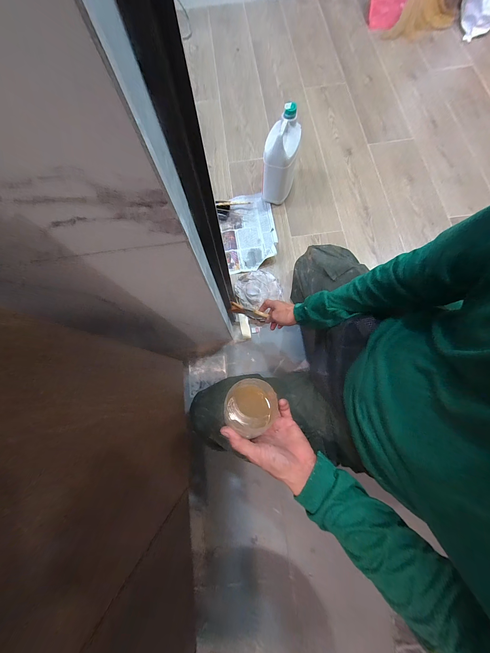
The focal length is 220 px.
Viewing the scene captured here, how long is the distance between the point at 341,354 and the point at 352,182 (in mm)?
908

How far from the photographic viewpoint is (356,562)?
0.28m

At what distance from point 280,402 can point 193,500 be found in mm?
533

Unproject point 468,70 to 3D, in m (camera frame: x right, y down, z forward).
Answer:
(1.165, -1.332, 1.165)

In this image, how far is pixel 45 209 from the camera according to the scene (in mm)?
191

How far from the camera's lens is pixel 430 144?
102.1cm

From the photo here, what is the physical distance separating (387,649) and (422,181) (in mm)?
1550

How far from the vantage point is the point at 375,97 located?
110.8 cm

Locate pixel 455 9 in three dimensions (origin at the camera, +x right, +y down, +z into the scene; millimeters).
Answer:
(1252, -1885, 1331)

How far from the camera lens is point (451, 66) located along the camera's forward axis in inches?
47.15

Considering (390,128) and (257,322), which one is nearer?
(257,322)

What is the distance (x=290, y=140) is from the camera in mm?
779

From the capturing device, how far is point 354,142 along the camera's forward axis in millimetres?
1043

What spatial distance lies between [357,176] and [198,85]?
85.5 cm

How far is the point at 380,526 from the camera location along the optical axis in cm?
28.3

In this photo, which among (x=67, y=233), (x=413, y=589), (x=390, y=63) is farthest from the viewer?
(x=390, y=63)

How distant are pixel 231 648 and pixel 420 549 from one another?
71.8 centimetres

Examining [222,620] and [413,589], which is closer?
[413,589]

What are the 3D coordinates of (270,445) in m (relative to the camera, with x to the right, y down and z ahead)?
(0.037, 0.174, 0.327)

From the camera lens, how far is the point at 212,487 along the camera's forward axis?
68.0 cm

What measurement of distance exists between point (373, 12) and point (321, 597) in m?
2.93

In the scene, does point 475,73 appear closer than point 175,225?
No

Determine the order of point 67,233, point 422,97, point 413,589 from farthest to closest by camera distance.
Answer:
1. point 422,97
2. point 413,589
3. point 67,233
